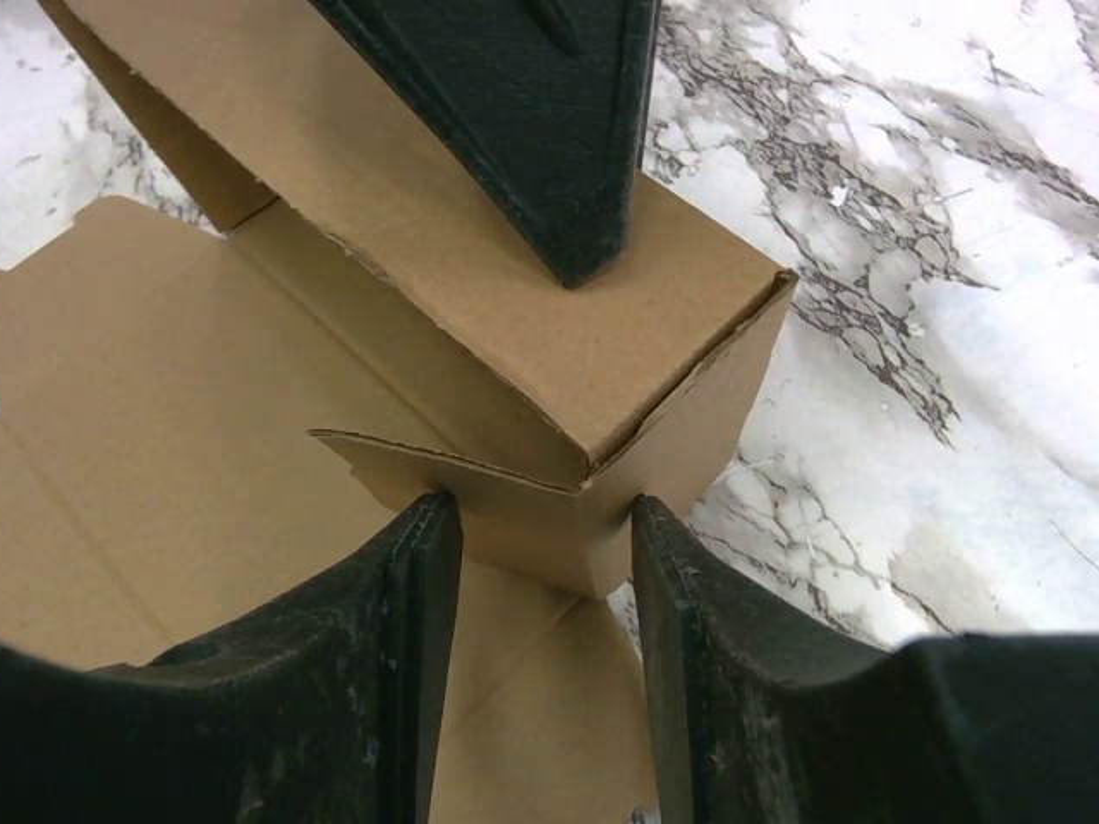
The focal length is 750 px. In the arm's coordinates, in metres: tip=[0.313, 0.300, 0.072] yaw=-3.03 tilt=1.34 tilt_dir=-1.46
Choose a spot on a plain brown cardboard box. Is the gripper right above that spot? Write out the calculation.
Plain brown cardboard box: at (81, 524)
Spot straight below the gripper: (543, 510)
Error right in the picture: about -0.134 m
Error up in the picture: about 0.018 m
Picture right, in the arm's axes = (cos(yaw), sin(yaw)) = (cos(-3.03), sin(-3.03)) = (-0.994, -0.111)
Picture up, in the arm's axes = (-sin(yaw), cos(yaw)) = (0.111, -0.994)
Move = error right * picture right + error up * picture up = -0.134 * (-0.994, -0.111) + 0.018 * (0.111, -0.994) = (0.135, -0.003) m
New position = tip + move = (0.313, 0.300) + (0.135, -0.003) = (0.448, 0.297) m
Distance to move = sqrt(0.135^2 + (-0.003)^2) = 0.135 m
Lined up (within 0.02 m)? 0.135 >= 0.02, so no
